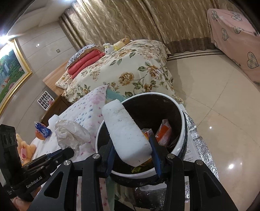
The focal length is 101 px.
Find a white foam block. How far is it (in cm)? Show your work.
Position in the image: (126, 134)
Edges: (112, 141), (137, 125)
Apparent span = sqrt((137 - 112)^2 + (141 - 125)^2) = 30 px
True span: about 2.8 cm
Distance from the camera = focal length * true span / apparent span = 101 * 2.8 / 30 = 9.4 cm
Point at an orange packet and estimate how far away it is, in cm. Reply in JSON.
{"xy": [164, 130], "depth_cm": 25.4}
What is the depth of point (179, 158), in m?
0.07
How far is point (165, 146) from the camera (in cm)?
23.2
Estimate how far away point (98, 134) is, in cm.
23.2
